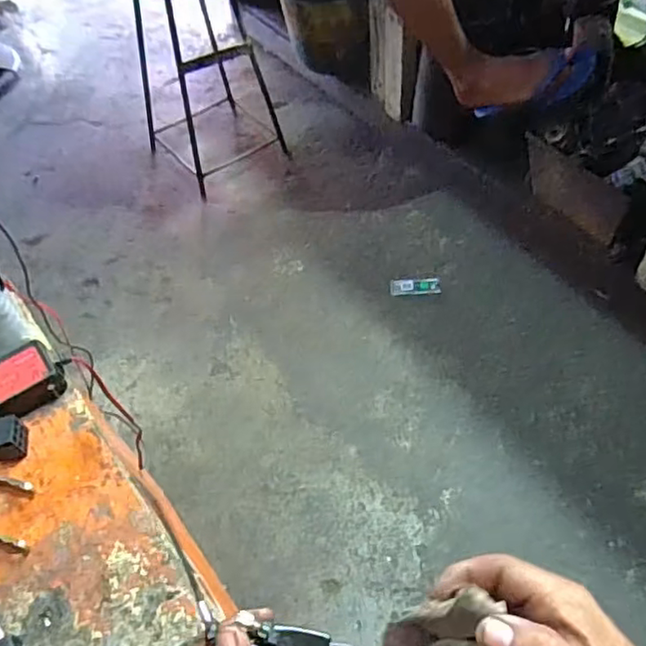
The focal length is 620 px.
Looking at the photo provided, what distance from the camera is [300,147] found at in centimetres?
165.7

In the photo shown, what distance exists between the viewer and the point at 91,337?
1317mm

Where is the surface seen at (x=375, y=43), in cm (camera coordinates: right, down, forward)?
(12.7, -64.3, 151.1)

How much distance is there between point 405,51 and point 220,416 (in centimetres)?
90.7

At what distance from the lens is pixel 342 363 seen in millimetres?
1180

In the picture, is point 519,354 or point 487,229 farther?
point 487,229

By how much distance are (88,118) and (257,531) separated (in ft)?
4.478

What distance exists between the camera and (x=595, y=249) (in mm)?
1201

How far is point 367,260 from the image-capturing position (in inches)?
53.35

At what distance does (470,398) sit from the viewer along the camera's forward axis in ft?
3.589

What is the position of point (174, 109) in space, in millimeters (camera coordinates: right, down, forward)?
(-403, -575, 1800)

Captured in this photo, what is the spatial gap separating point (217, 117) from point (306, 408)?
96.3 centimetres

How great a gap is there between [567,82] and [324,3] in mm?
657

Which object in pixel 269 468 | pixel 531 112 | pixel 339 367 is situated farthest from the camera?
pixel 531 112

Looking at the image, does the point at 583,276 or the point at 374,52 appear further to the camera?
the point at 374,52

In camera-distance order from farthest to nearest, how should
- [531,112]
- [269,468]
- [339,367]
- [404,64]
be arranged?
[404,64] > [531,112] > [339,367] > [269,468]

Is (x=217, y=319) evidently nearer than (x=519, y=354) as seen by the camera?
No

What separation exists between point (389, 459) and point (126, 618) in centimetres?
63.2

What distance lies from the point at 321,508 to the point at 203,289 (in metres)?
0.566

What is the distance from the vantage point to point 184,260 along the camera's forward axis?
4.610ft

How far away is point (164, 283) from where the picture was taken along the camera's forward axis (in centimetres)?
137.3

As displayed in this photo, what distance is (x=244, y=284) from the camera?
4.388 ft

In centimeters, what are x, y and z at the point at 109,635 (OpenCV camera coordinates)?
(-16.3, 24.0, 45.8)
